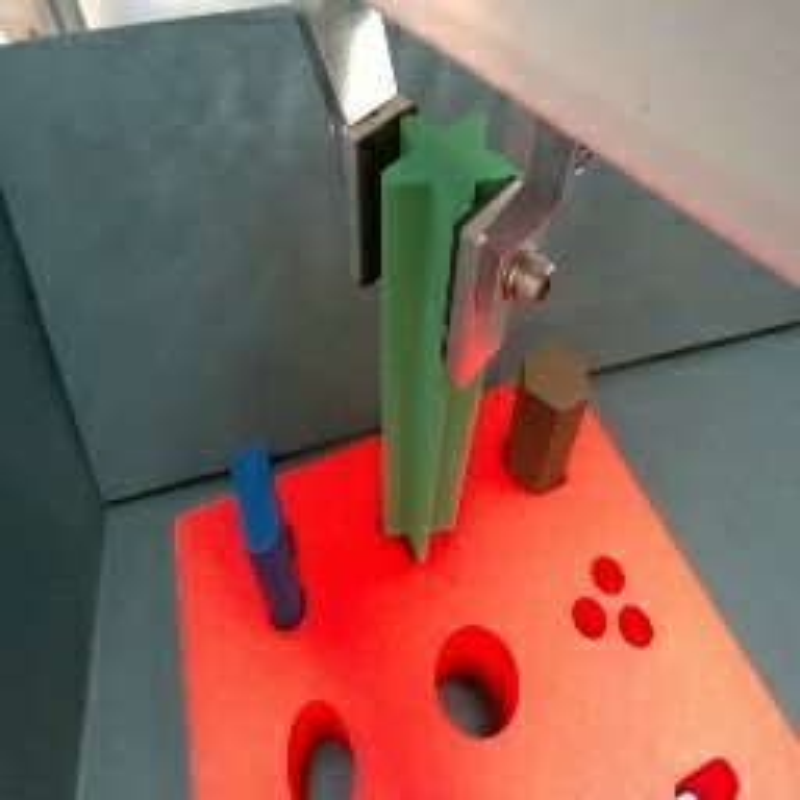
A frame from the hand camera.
width of the dark brown peg in scene (cm): 2.9
